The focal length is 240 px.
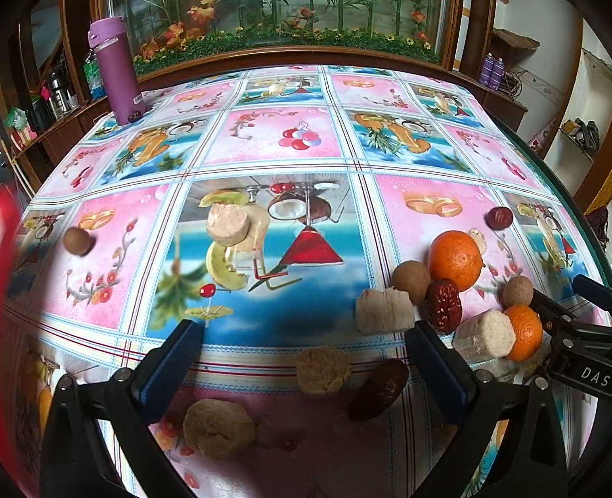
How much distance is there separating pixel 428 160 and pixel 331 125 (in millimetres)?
104

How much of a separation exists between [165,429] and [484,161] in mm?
365

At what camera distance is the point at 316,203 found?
160 millimetres

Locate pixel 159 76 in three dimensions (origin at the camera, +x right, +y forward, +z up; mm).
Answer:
(-689, 778, 821)

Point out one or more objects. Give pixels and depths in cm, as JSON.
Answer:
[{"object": "biscuit", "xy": [322, 370], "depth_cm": 8.6}]

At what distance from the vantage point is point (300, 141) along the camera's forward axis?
20.9 centimetres

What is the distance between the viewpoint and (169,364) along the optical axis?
2.87 inches

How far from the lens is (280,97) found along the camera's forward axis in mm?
291

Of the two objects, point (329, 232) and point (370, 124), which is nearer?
point (329, 232)

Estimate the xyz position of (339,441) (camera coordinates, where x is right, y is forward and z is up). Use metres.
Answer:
(0.015, 0.078, -0.081)

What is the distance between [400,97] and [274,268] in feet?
1.176

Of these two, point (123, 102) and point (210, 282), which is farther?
point (123, 102)

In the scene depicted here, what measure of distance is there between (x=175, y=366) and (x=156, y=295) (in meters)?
0.057

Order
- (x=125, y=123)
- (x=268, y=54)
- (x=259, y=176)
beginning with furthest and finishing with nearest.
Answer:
(x=268, y=54) → (x=125, y=123) → (x=259, y=176)

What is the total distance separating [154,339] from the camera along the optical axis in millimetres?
102

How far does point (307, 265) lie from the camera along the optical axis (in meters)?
0.131

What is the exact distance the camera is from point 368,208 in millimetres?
158

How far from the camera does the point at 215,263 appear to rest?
0.431 ft
